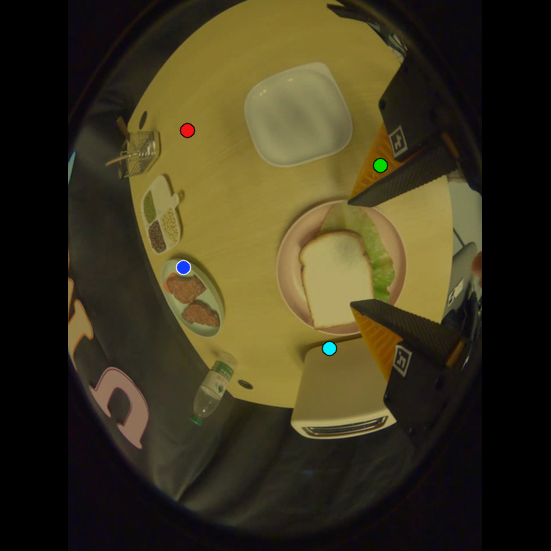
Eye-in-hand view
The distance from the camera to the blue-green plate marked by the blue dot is 36.8 centimeters.
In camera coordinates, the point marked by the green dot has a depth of 7.9 centimeters.
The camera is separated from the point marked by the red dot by 23.0 centimeters.
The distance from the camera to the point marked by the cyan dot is 32.2 centimeters.
